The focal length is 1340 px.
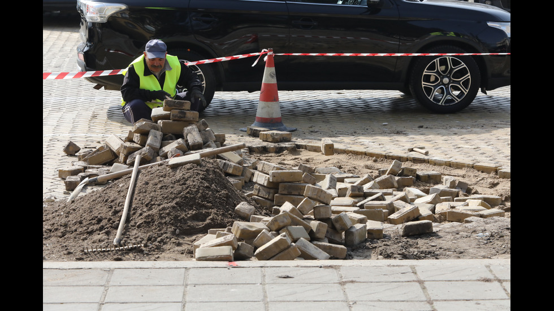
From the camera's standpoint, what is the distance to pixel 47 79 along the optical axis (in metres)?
24.6

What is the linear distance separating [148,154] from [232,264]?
4.37 metres

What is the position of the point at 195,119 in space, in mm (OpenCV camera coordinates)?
(-807, -354, 13297)

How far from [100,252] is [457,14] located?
35.6ft

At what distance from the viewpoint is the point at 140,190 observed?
10031mm

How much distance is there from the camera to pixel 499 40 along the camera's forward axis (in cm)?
1872

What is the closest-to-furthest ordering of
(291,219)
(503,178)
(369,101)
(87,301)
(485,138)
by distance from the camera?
1. (87,301)
2. (291,219)
3. (503,178)
4. (485,138)
5. (369,101)

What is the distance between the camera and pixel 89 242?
9125 mm

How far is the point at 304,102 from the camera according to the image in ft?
71.1

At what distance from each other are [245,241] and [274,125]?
831 cm

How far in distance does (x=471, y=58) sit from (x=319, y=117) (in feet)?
7.82

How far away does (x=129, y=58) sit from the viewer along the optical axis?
695 inches

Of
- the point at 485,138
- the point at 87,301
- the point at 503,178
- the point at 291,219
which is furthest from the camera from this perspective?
the point at 485,138

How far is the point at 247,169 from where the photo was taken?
12.7 m

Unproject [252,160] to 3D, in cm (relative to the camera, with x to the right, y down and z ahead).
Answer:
(-25, 5, 1379)

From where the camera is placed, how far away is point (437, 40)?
1853cm

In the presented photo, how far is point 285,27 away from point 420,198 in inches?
264

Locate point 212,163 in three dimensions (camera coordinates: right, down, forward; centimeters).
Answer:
(-53, 7, 1091)

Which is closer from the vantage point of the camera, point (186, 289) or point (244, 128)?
point (186, 289)

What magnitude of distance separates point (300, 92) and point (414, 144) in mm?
7814

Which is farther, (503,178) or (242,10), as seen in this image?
(242,10)

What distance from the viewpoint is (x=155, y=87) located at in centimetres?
1504

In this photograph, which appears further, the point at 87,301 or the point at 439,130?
the point at 439,130
